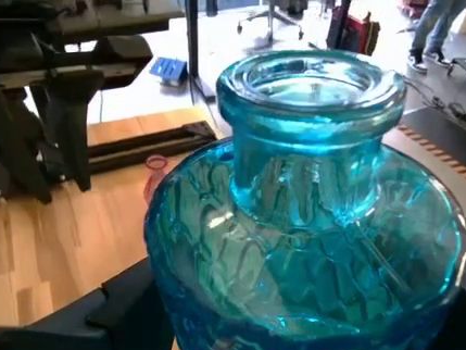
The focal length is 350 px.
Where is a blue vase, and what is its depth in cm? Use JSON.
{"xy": [307, 238], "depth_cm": 6.8}
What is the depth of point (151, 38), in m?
3.106
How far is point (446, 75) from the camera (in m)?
3.240
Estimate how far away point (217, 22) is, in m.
3.620
